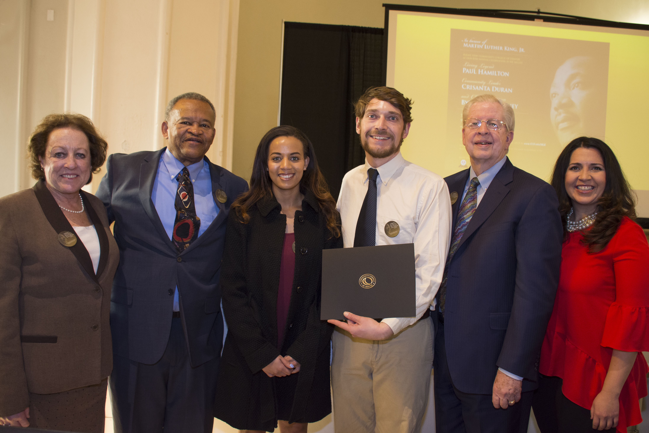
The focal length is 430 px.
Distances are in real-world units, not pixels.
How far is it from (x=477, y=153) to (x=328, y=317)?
1.10 meters

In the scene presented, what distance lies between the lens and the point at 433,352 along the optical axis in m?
2.15

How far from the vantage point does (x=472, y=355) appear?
196 cm

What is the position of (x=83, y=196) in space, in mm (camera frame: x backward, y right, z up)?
(-2076, -1156, 97)

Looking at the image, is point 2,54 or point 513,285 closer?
point 513,285

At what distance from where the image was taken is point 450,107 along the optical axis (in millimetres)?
4609

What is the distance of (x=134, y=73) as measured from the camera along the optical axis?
11.9 feet

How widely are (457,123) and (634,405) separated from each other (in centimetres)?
324

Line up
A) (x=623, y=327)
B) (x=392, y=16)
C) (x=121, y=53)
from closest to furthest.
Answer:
(x=623, y=327) → (x=121, y=53) → (x=392, y=16)

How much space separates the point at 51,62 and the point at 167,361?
3.11 m

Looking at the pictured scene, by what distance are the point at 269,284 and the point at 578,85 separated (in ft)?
14.3

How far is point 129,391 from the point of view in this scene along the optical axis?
6.85 feet

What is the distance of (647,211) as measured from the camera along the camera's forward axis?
4840mm

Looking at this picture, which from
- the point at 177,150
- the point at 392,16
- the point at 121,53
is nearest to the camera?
the point at 177,150

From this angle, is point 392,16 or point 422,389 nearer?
point 422,389

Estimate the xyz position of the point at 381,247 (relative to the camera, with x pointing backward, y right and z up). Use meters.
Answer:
(-1.85, 0.25, -0.13)

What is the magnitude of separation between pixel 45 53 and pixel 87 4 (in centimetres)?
66

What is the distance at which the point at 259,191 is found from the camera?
7.32ft

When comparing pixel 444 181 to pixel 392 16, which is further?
pixel 392 16

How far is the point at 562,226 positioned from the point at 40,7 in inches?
174

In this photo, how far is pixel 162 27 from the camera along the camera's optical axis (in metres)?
3.65

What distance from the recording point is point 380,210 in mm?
2152

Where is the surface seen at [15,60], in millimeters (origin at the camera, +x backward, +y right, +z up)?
(-3721, -2663, 1339)
